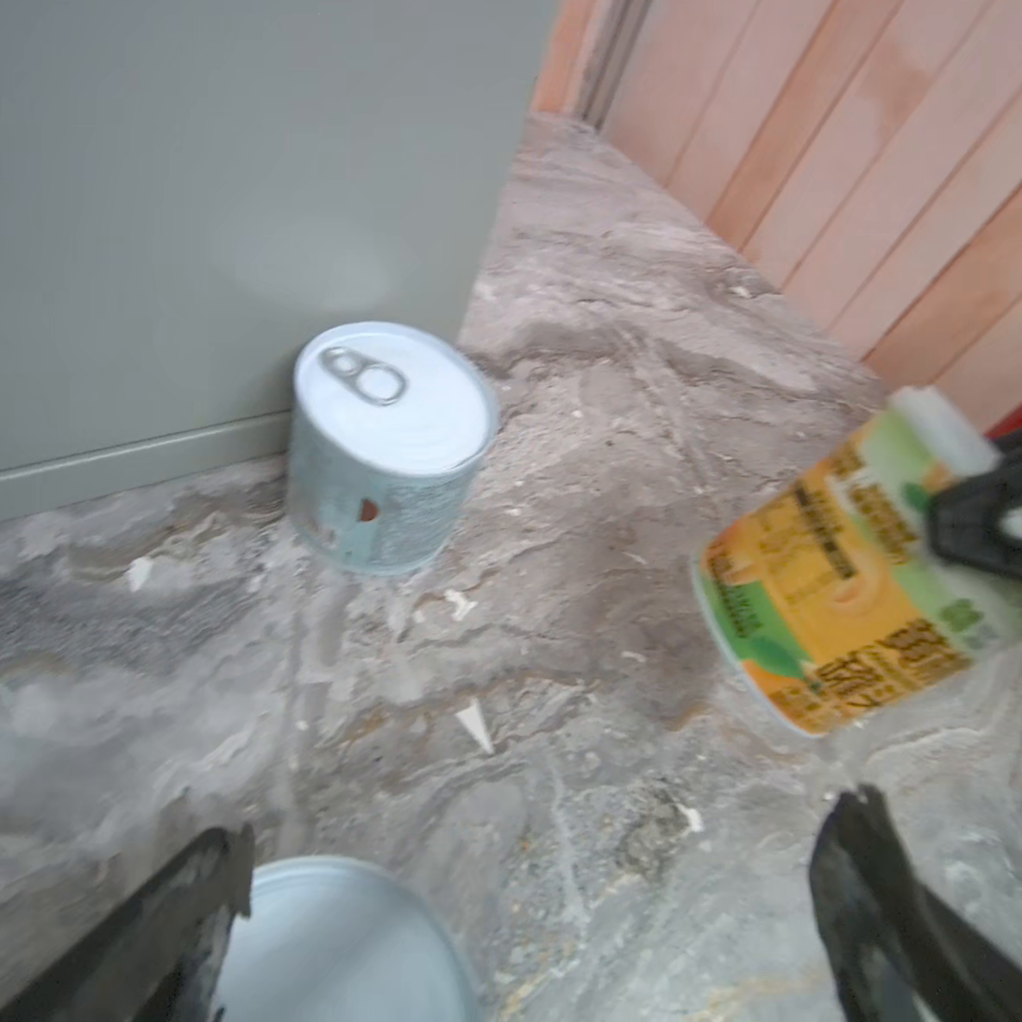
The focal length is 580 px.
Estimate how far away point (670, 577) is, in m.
0.30
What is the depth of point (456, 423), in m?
0.22
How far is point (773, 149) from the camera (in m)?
0.64
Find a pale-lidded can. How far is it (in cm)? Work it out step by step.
Pixel: (392, 409)
Edges: (290, 441), (483, 454)
Apparent size = sqrt((483 - 290)^2 + (454 - 441)^2) = 193 px
Physical size ≈ 6.9 cm
Distance = focal length * physical size / apparent size = 580 * 6.9 / 193 = 20.7 cm
